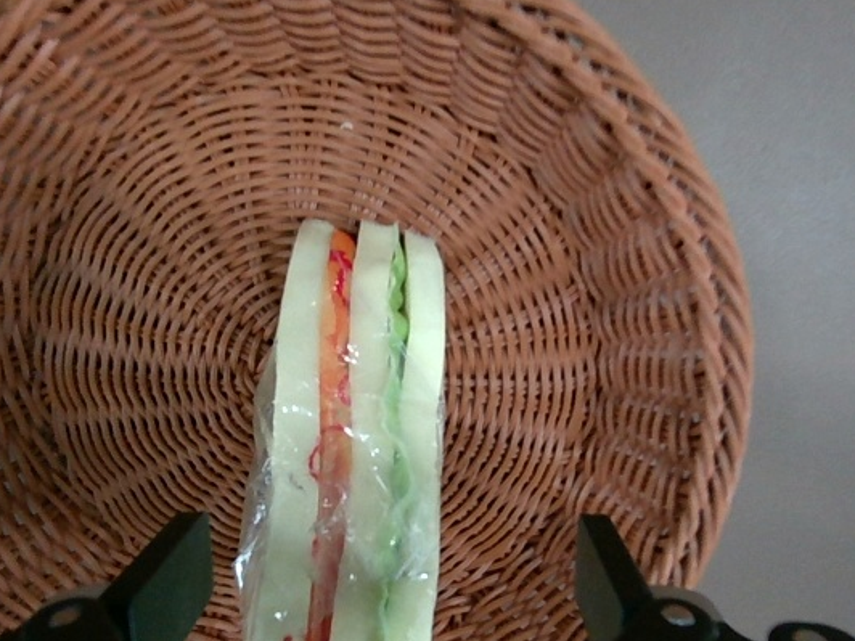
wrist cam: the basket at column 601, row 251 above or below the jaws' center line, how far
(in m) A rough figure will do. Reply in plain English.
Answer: Estimate: 0.07 m up.
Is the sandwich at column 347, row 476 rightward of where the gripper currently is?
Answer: nope
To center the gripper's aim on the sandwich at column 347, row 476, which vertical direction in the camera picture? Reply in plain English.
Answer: In the picture, up.
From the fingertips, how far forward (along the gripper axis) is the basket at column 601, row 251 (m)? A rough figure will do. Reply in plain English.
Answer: 0.07 m forward.
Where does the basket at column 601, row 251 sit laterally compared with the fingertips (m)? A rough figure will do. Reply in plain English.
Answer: 0.07 m right, more or less.
